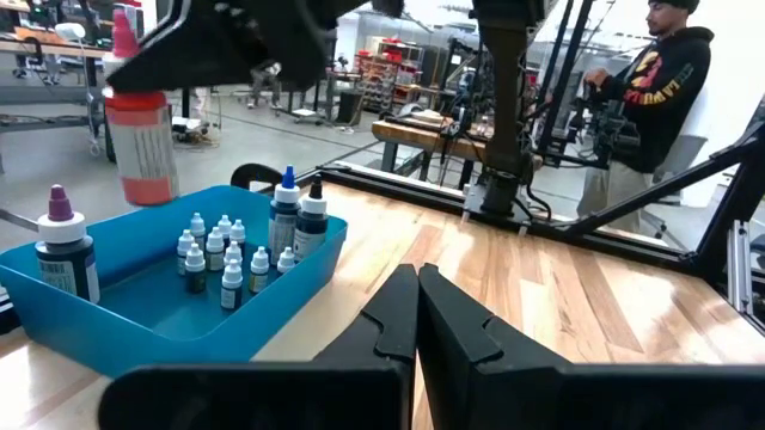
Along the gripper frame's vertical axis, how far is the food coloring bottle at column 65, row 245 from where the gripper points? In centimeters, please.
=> 6.4 cm down
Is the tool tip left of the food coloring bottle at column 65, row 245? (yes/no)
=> no
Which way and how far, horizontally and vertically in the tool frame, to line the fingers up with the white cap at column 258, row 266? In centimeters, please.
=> 14.3 cm to the left and 13.0 cm down
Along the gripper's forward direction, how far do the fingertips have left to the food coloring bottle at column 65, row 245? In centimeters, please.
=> approx. 17.1 cm
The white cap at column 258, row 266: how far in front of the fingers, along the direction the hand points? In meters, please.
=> approx. 0.264 m
